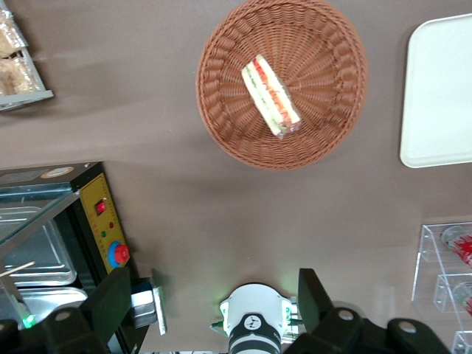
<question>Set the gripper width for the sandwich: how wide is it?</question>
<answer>5.3 cm</answer>
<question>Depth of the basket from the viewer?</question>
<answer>55.3 cm</answer>
